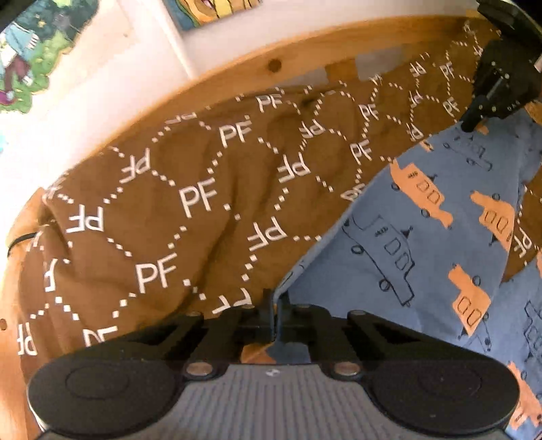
range to the spot at [233, 283]: 7 inches.
range to the spot at [408, 58]: 13 inches.
range to the spot at [245, 260]: 7 inches.
range to the spot at [171, 146]: 8 inches.
range to the spot at [372, 165]: 11 inches.
